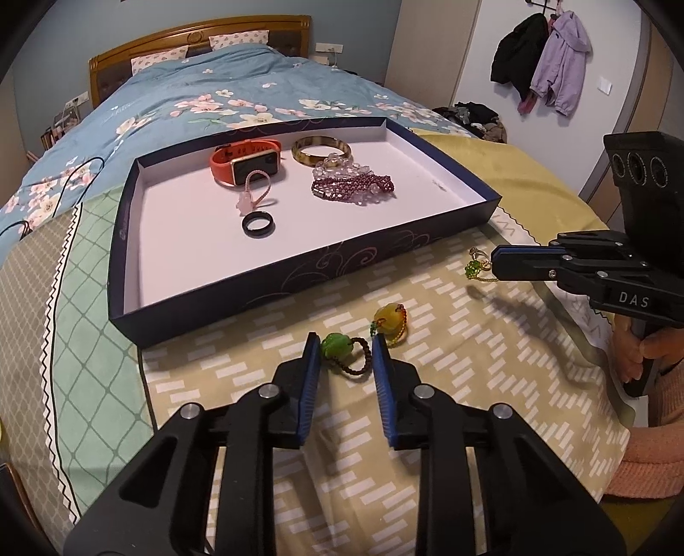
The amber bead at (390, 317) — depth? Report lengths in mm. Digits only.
136

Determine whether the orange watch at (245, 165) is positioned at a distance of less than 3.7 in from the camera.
no

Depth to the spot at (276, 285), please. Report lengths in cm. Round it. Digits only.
13

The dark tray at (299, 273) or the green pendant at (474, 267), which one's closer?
dark tray

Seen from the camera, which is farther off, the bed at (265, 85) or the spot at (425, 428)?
bed at (265, 85)

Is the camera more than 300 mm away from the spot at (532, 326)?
no

